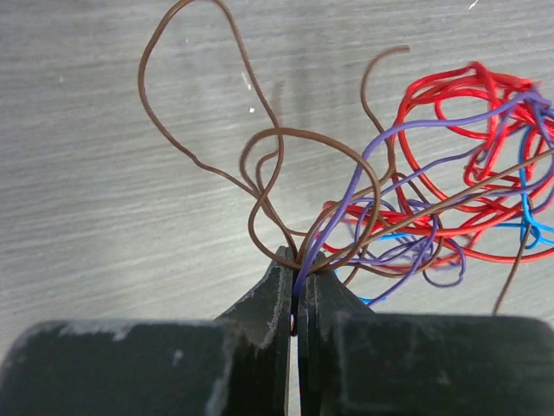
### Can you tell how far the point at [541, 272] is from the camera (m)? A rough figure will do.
0.38 metres

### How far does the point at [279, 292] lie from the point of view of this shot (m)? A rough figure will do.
0.10 metres

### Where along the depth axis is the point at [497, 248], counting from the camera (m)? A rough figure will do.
0.35 metres

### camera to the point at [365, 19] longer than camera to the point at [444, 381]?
yep

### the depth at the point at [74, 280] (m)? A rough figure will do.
0.24 metres

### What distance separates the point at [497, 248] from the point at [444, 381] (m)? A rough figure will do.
0.38 metres

